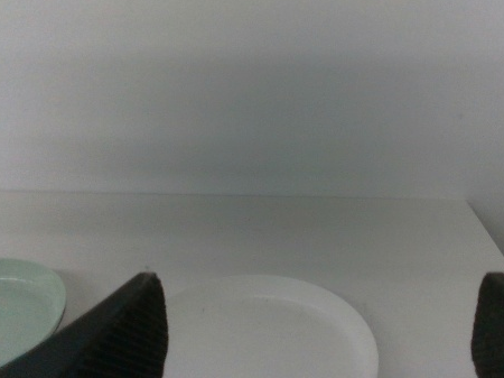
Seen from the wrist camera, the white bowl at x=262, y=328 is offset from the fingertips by 3.2 centimetres to the left.
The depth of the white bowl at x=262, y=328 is 42.1 centimetres.
